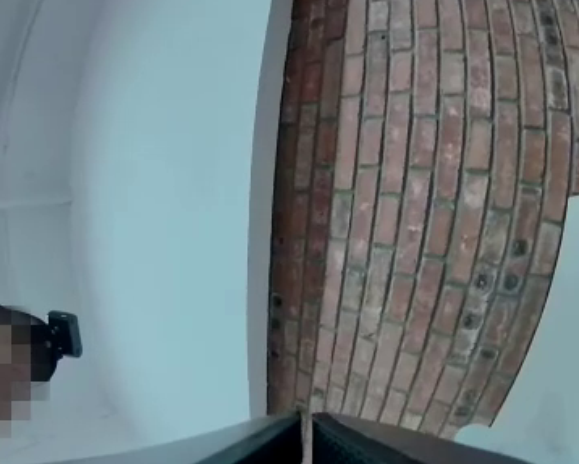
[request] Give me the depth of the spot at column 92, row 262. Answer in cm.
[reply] 117.4 centimetres.
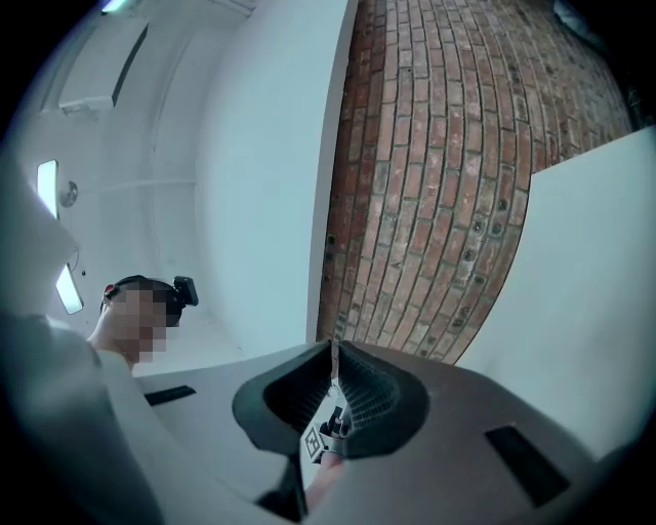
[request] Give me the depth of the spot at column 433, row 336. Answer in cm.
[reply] 50.2 centimetres.
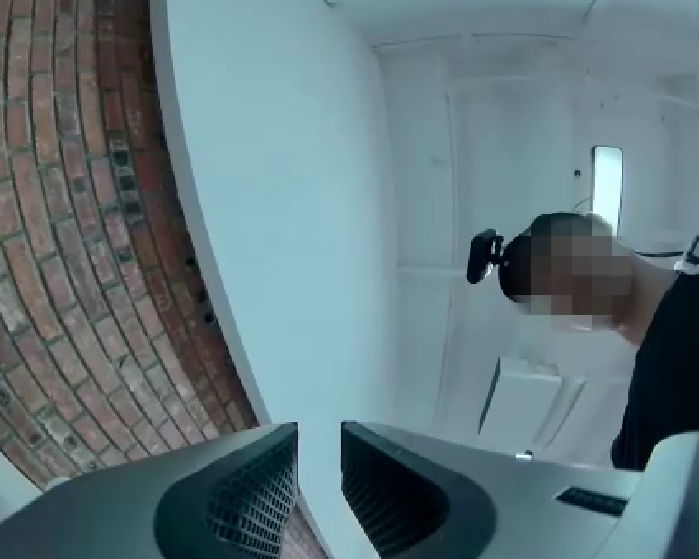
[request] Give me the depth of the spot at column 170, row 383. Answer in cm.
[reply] 55.7 centimetres.
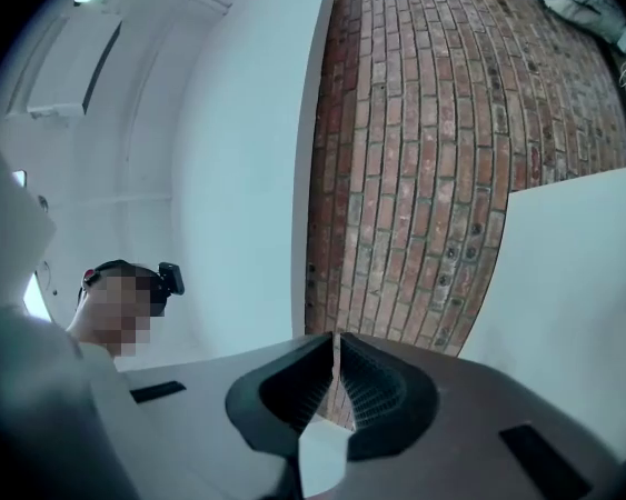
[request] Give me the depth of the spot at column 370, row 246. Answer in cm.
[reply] 56.5 centimetres.
